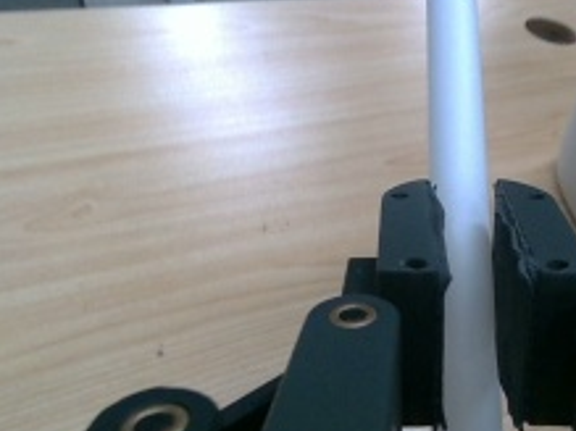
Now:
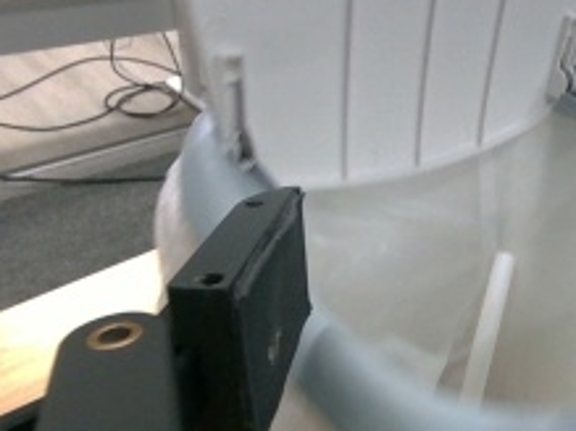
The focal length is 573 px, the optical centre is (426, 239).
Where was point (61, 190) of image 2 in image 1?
hidden
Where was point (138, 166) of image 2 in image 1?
hidden
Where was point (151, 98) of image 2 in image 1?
out of view
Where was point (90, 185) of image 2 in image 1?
hidden
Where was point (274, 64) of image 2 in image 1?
out of view
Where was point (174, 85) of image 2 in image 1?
out of view
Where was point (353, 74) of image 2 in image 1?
out of view
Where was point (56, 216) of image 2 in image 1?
hidden
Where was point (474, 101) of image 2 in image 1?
out of view
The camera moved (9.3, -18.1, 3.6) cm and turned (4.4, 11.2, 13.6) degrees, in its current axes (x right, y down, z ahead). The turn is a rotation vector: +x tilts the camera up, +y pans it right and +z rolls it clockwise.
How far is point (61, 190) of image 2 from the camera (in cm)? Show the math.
In image 1: hidden, so can't triangulate
Depth ≈ 150.5 cm
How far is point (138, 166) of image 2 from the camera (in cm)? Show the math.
In image 1: hidden, so can't triangulate
Depth ≈ 164.3 cm
